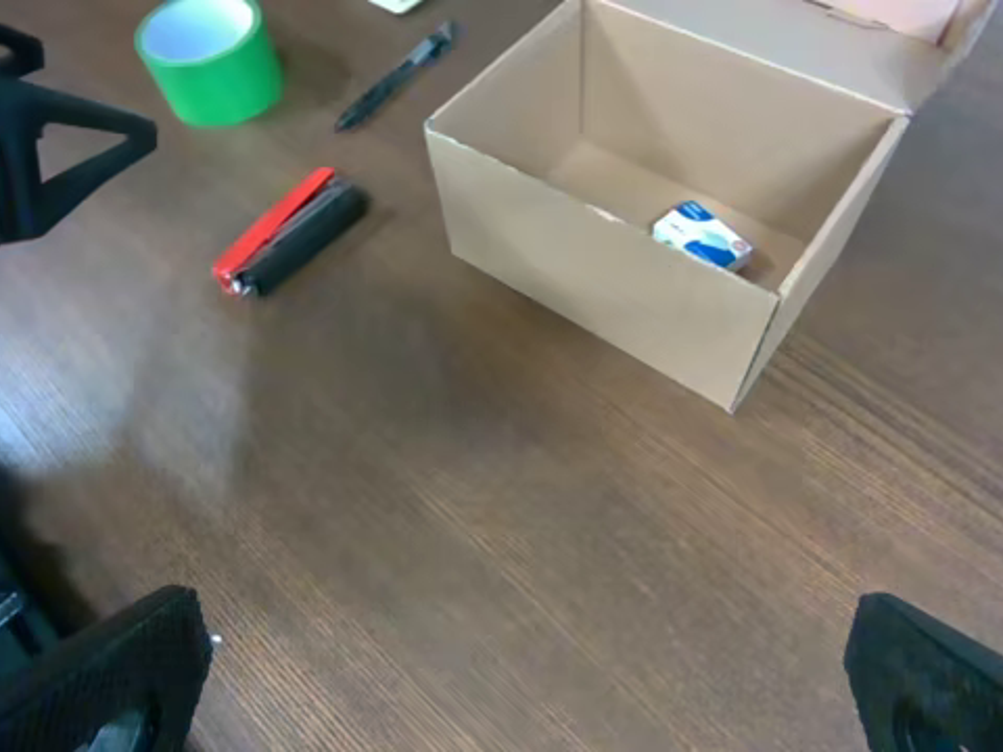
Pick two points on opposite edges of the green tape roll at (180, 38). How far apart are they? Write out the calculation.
Physical size ≈ 8.1 cm
Edge pixels: (156, 78), (268, 39)
Size in the image = sqrt((268 - 156)^2 + (78 - 39)^2) = 119 px
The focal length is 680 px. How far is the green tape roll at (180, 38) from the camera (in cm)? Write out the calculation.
Depth = focal length * physical size / size in the image = 680 * 8.1 / 119 = 46.3 cm
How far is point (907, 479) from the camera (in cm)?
33.3
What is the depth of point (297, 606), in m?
0.32
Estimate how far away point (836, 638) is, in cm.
29.8
